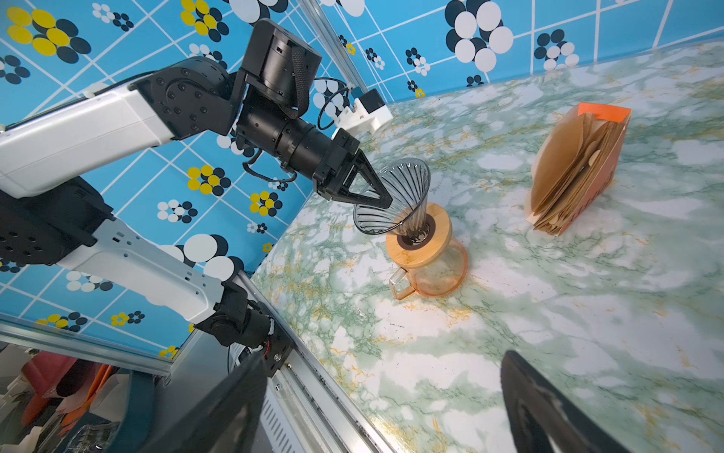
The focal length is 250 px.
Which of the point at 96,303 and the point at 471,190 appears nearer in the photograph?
the point at 471,190

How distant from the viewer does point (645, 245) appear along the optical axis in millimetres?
296

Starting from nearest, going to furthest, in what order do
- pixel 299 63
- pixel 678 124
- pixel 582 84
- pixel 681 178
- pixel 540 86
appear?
pixel 299 63 < pixel 681 178 < pixel 678 124 < pixel 582 84 < pixel 540 86

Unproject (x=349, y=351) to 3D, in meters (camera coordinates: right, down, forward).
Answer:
(-0.055, 0.208, 0.428)

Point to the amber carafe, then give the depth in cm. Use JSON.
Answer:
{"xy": [442, 280], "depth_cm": 40.0}

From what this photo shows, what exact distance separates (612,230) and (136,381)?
1.035 metres

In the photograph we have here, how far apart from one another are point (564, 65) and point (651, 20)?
0.139 metres

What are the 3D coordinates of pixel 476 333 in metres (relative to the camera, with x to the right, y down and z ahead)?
(0.126, 0.143, 0.340)

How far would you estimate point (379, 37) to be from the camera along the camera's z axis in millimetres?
770

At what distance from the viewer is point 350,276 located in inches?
20.66

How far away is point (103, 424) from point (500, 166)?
1051 millimetres

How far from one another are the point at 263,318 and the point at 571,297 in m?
0.540

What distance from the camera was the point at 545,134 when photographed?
1.515 ft

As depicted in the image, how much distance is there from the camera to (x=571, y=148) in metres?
0.312

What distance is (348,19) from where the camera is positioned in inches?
30.57

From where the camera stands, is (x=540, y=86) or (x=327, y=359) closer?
(x=327, y=359)

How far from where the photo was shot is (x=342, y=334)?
453 mm

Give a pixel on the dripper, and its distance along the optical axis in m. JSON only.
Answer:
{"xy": [408, 181], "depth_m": 0.333}

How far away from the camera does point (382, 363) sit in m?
0.386

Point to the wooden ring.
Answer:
[433,251]
